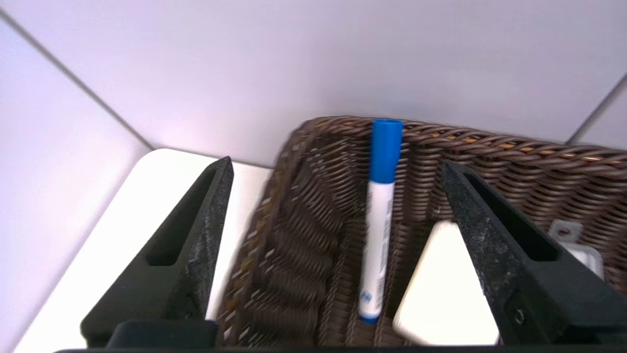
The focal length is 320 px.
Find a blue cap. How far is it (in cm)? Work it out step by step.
Pixel: (386, 128)
Edges: (383, 183), (388, 119)
Apparent size = √((388 − 383)² + (183 − 119)²) = 64 px
Real size ≈ 3.9 cm
Depth = focal length × real size / apparent size = 320 × 3.9 / 64 = 19.5 cm
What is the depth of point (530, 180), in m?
0.190
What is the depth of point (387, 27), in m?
0.156
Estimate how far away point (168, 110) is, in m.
0.301
